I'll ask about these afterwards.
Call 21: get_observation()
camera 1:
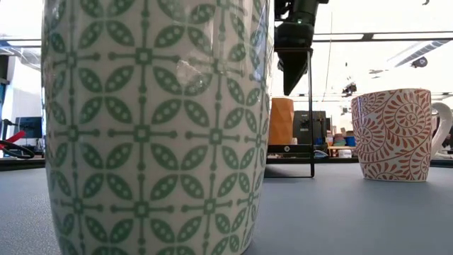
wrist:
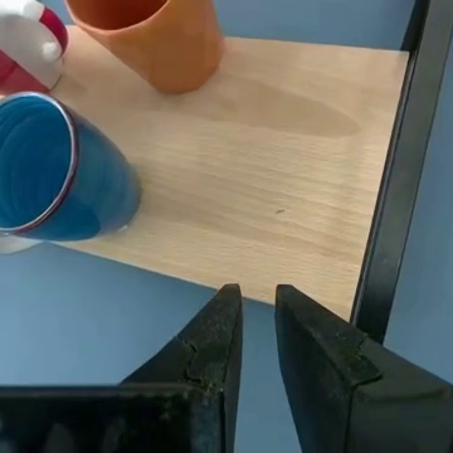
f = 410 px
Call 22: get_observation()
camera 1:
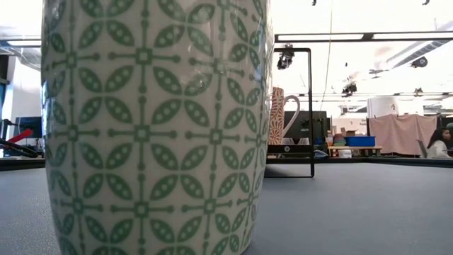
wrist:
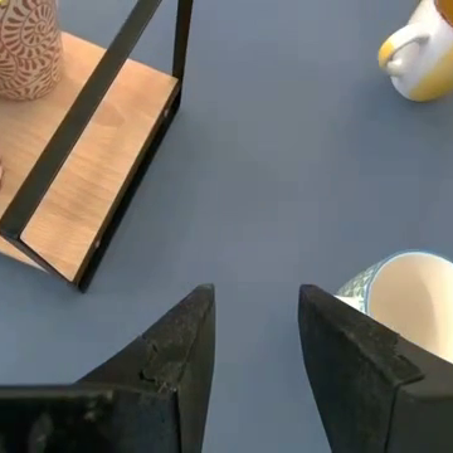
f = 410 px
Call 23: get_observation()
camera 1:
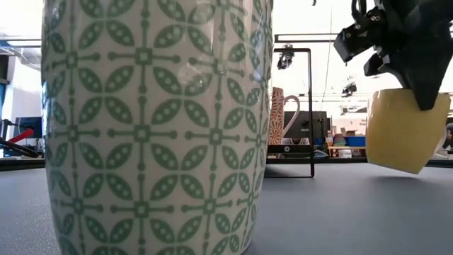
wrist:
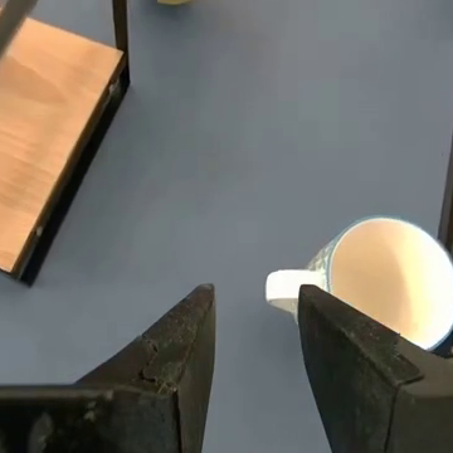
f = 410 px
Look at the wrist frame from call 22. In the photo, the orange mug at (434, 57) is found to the right of the gripper.
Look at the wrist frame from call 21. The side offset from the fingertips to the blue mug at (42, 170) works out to 14.4 centimetres left.
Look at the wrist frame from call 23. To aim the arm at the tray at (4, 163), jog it 16.7 centimetres left and 0.1 centimetres up.
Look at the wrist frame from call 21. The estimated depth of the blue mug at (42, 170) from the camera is 30.1 centimetres.
